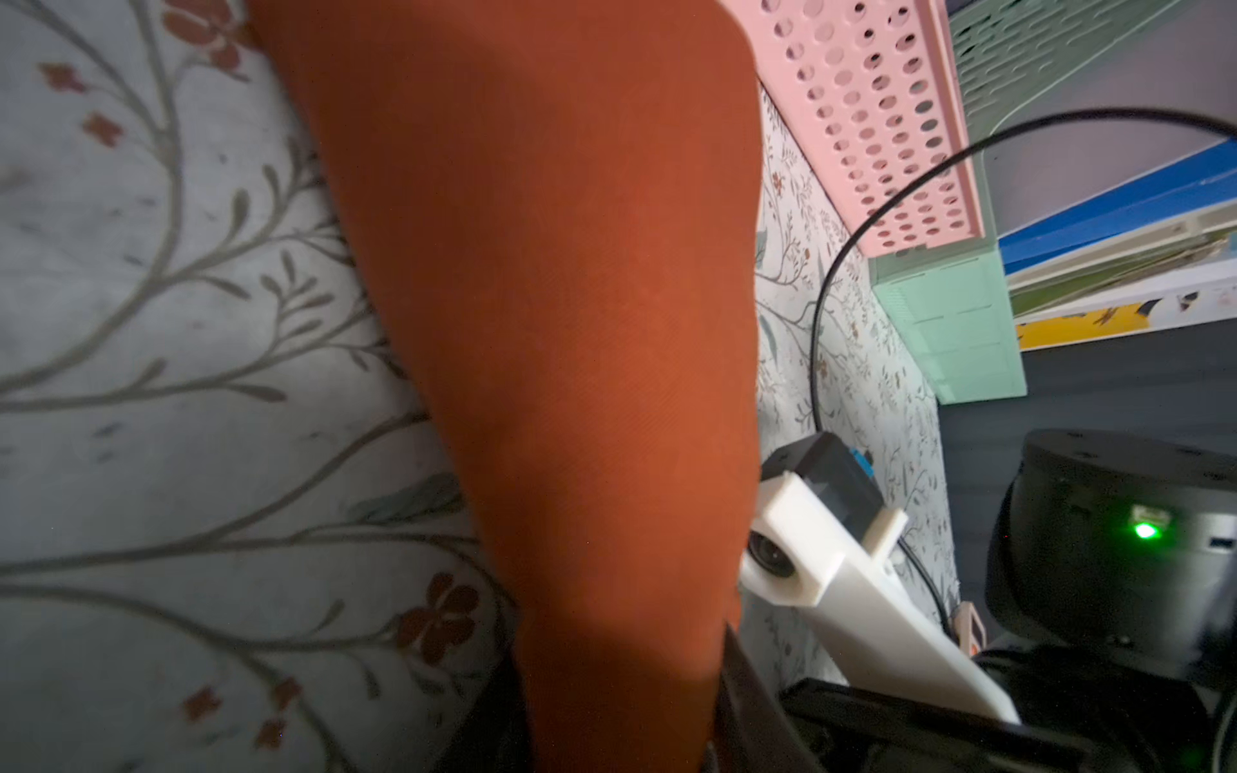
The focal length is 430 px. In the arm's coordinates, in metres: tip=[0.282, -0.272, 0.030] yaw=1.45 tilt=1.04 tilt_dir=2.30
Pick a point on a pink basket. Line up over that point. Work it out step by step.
Pink basket: pixel (852, 62)
Going straight down, the gripper lands at: (566, 617)
Error right in the image ≈ 0.150 m
Error up in the image ≈ 0.242 m
Image right, in the arm's axes = (cos(yaw), sin(yaw)) = (cos(1.45), sin(1.45)) = (0.121, 0.993)
Image up, in the arm's axes = (-sin(yaw), cos(yaw)) = (-0.993, 0.121)
Move = error right × image right + error up × image up = 0.150 × (0.121, 0.993) + 0.242 × (-0.993, 0.121) = (-0.222, 0.178) m
Goal = tip + move = (0.282, -0.272) + (-0.222, 0.178) = (0.060, -0.094) m
Distance to move = √((-0.222)² + 0.178²) = 0.285 m
Lined up already (within 0.02 m)? 0.285 ≥ 0.02, so no
